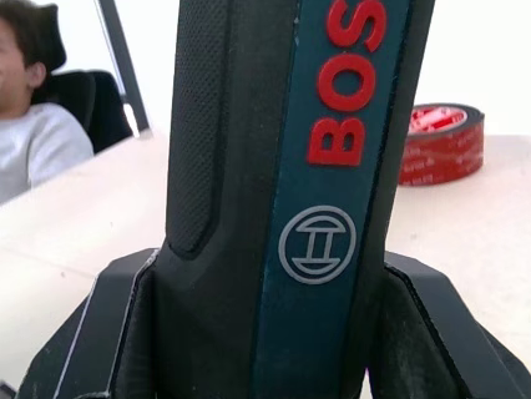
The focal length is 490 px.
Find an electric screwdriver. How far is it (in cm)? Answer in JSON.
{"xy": [299, 45], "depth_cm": 5.9}
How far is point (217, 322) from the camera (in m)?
0.071
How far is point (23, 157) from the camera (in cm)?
92.7
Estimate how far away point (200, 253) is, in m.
0.070
